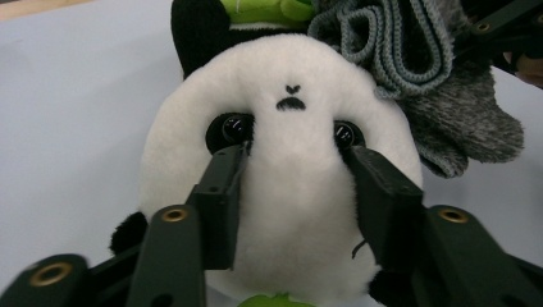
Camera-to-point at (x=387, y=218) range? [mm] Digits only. 70
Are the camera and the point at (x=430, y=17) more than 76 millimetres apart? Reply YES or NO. YES
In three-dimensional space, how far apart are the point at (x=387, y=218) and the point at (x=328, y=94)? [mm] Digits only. 49
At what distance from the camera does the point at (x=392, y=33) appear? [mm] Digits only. 129
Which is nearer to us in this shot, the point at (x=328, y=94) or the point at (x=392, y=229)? point at (x=392, y=229)
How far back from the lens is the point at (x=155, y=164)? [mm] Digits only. 110
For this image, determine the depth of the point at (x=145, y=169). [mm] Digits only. 113
